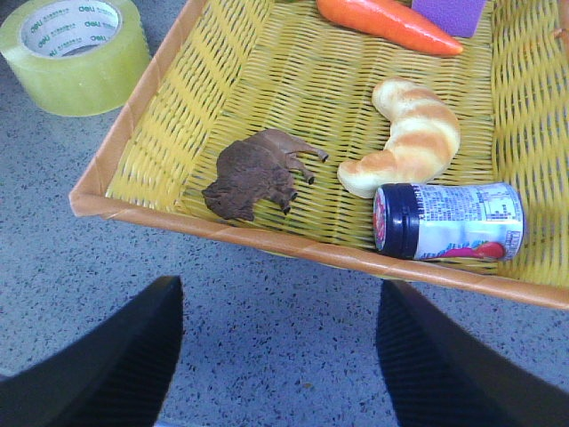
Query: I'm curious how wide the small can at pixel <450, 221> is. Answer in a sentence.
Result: The physical width of the small can at pixel <450, 221> comes out to 4.3 cm.
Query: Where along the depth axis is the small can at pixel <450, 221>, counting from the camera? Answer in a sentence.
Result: Relative to the camera, the small can at pixel <450, 221> sits at a depth of 25.5 cm.
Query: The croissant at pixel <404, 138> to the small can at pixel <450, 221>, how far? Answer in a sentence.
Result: A string stretched from the croissant at pixel <404, 138> to the small can at pixel <450, 221> would measure 7.3 cm.
